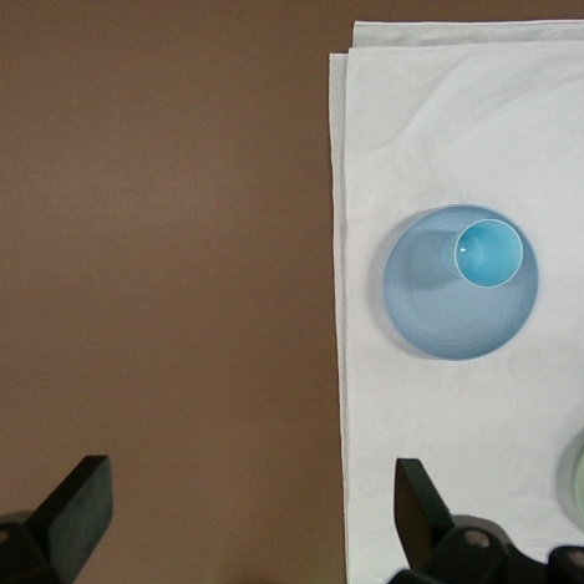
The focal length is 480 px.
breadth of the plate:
200 mm
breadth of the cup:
93 mm
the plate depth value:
628 mm
